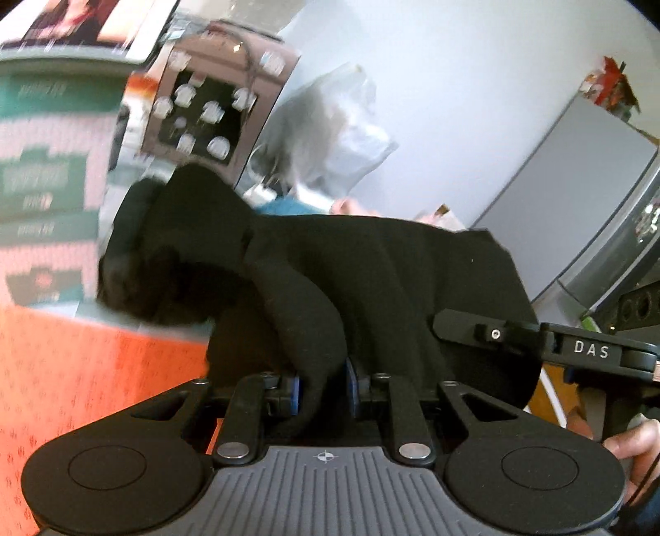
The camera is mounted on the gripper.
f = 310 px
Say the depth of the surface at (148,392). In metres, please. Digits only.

0.296

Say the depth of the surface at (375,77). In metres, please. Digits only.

0.766

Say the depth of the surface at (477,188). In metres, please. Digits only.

1.180

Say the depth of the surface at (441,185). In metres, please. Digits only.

1.136

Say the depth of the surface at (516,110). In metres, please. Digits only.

0.899

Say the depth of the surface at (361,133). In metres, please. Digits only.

0.552

